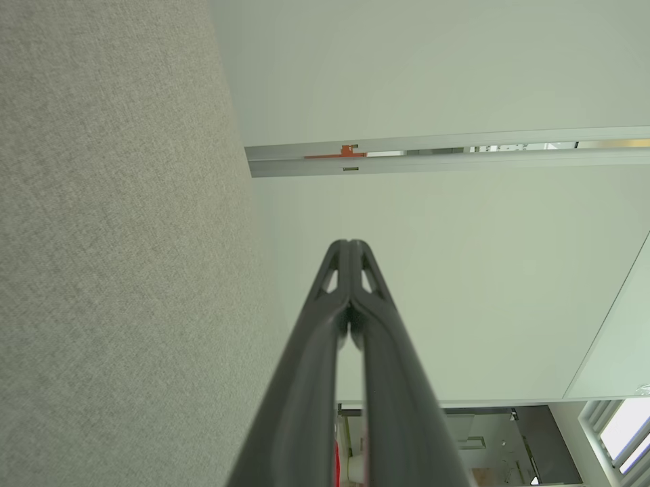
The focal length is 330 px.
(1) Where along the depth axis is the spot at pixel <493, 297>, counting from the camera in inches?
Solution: 35.7 inches.
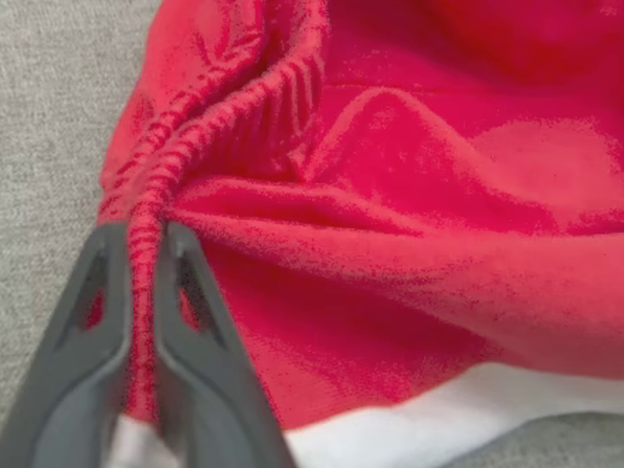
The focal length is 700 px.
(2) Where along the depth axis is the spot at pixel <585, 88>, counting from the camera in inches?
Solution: 7.3 inches.
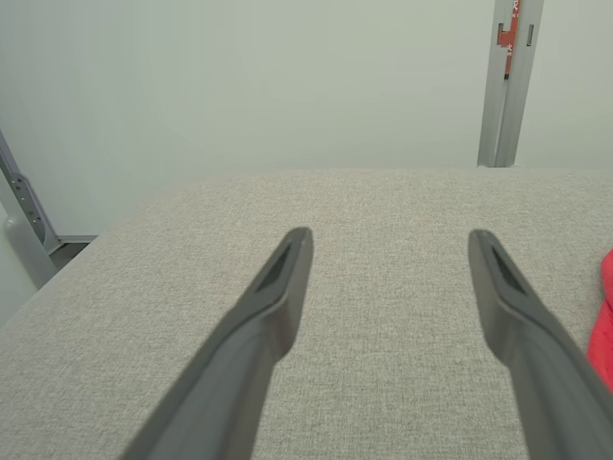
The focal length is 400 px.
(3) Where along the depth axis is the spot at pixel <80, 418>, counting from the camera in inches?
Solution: 9.5 inches.
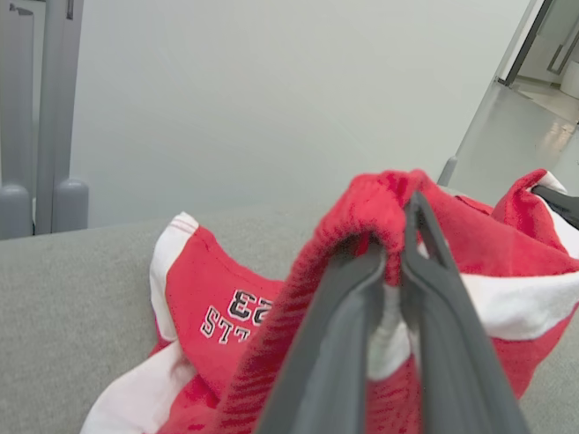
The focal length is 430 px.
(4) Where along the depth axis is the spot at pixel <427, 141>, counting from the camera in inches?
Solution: 42.5 inches.
